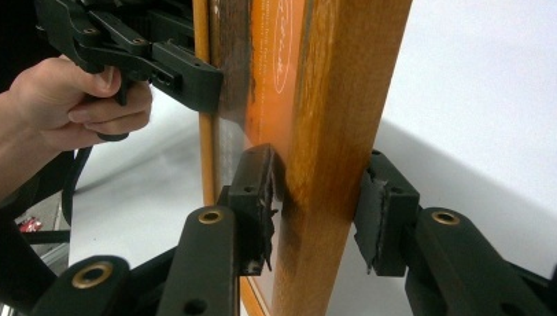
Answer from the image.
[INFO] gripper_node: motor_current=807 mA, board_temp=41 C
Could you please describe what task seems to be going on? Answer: A wooden-edged, frame-like object is being gripped or handled with hand-held grippers.
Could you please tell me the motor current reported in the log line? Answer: 807 mA
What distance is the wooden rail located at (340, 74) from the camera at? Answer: 6.5 cm
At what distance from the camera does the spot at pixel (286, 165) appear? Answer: 8.2 cm
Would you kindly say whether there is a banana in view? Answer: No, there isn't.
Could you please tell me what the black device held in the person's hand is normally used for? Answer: Gripping and picking up objects
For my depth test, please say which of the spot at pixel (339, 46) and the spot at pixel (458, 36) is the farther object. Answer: the spot at pixel (458, 36)
